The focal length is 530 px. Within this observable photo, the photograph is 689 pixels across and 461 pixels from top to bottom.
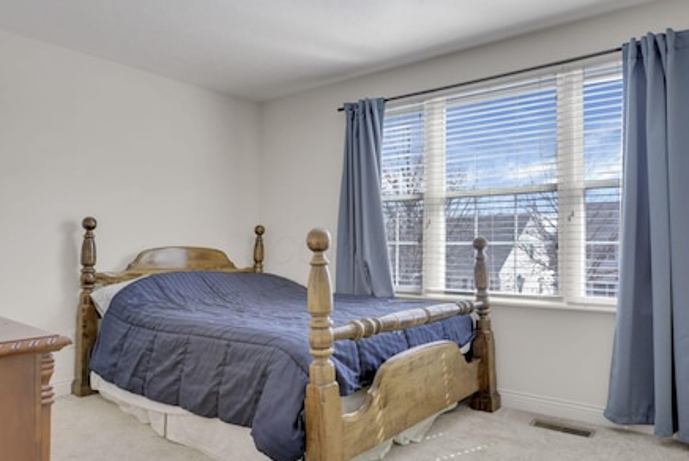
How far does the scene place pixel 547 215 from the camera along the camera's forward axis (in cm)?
318

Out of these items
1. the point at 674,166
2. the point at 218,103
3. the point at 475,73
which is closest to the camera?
the point at 674,166

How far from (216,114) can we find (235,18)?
145cm

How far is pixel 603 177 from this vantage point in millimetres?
2986

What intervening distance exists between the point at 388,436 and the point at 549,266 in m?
1.55

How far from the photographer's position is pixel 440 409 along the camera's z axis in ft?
8.66

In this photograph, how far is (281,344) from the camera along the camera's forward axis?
82.1 inches

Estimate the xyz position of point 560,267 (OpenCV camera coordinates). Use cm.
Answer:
(126, 22, 307)

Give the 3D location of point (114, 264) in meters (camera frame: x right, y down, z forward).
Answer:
(-1.62, 0.24, 3.69)

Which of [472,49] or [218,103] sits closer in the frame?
[472,49]

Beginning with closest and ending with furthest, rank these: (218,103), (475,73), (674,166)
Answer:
(674,166)
(475,73)
(218,103)

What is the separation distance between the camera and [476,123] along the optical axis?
3492mm

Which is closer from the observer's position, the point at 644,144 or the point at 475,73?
the point at 644,144

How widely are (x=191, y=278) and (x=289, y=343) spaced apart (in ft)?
5.80

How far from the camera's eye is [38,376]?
1431mm

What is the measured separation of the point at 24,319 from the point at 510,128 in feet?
10.7

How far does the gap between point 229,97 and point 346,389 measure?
125 inches

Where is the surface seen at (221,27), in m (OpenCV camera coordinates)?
(-0.73, -1.20, 3.17)

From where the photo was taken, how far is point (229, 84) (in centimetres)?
425

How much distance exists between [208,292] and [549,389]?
2.25m

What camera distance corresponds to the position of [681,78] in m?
2.64

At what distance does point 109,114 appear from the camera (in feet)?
12.1
